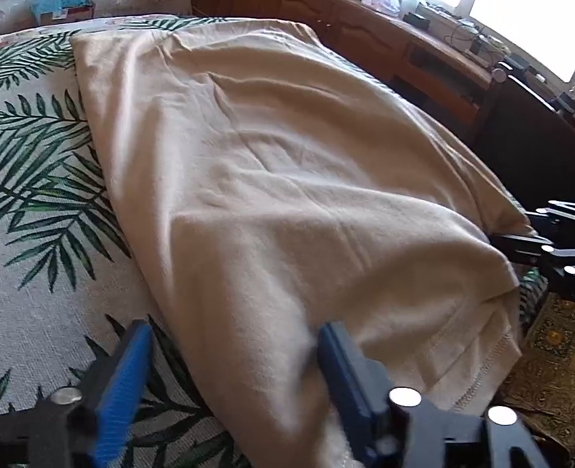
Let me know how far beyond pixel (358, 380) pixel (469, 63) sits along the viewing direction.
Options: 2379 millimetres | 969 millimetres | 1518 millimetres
969 millimetres
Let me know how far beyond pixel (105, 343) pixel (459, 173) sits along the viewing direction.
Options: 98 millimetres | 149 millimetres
98 millimetres
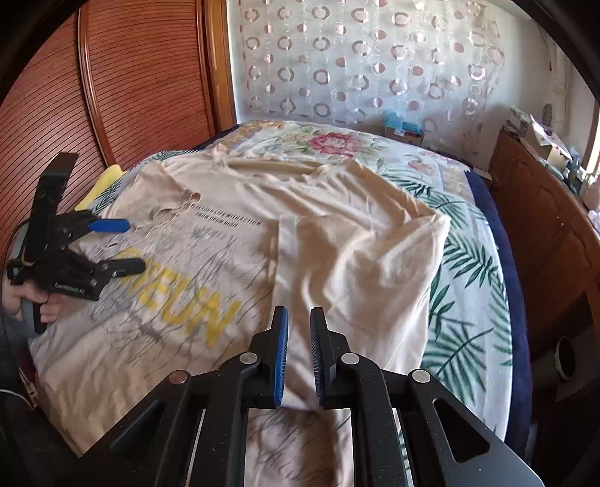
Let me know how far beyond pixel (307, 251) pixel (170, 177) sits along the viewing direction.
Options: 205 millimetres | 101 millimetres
101 millimetres
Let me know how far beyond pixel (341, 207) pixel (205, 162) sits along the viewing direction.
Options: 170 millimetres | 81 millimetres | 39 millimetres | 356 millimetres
81 millimetres
